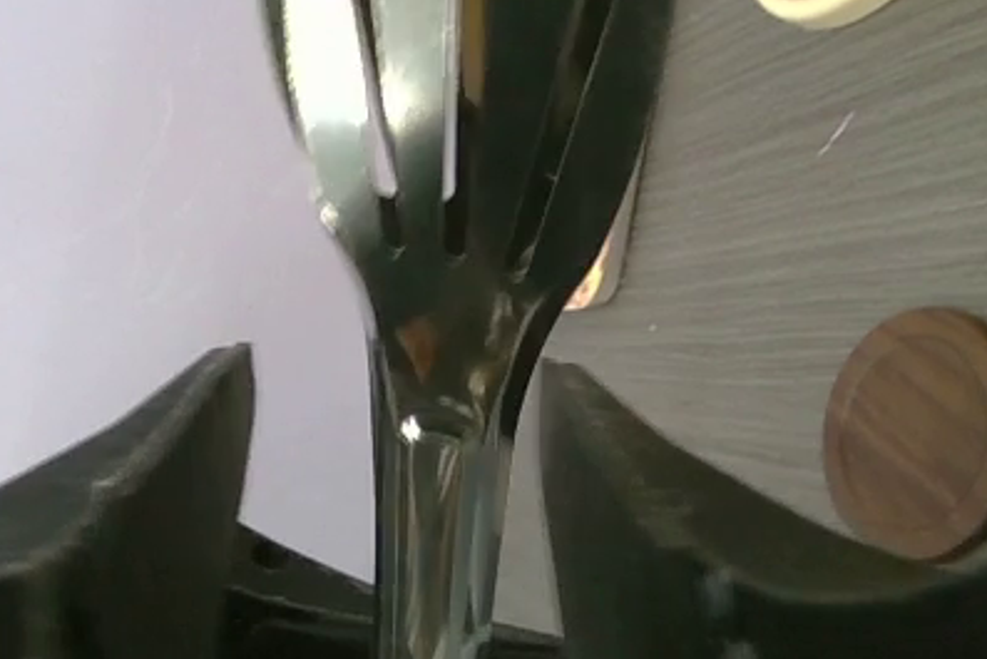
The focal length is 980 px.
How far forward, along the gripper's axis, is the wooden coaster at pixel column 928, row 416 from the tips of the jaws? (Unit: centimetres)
9.2 centimeters
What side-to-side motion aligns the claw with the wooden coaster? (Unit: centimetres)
Right 18.1 centimeters
